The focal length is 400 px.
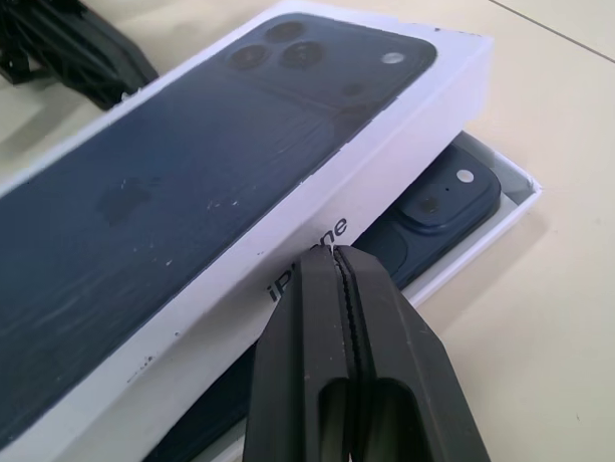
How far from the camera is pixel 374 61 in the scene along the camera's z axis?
0.404 feet

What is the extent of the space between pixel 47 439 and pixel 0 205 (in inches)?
3.05

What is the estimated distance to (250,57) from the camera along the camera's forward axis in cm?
14.3

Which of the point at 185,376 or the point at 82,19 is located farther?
the point at 82,19

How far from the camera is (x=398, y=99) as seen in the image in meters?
0.11

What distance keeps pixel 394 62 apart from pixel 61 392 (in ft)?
0.39

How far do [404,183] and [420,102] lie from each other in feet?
0.07

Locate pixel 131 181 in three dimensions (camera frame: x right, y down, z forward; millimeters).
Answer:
(-49, -14, 109)

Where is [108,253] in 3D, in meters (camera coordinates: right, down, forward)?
(-0.048, 0.005, 0.094)

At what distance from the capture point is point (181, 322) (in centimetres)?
7.9

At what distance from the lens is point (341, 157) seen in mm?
99

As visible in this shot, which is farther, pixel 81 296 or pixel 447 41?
pixel 447 41

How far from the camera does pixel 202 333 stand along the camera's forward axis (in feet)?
0.27

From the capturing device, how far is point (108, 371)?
2.98 inches

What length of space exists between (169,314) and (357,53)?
0.326 feet

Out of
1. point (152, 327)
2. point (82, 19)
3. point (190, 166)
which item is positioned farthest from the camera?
point (82, 19)

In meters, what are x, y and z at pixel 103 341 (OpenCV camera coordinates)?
(-0.041, 0.023, 0.079)

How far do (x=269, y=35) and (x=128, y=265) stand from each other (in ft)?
0.35

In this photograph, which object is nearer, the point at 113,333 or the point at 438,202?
the point at 113,333

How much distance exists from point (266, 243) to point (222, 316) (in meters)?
0.02

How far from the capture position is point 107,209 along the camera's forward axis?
10.3 cm

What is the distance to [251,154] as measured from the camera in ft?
0.35

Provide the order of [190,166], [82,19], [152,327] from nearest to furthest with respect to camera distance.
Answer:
[152,327] → [190,166] → [82,19]
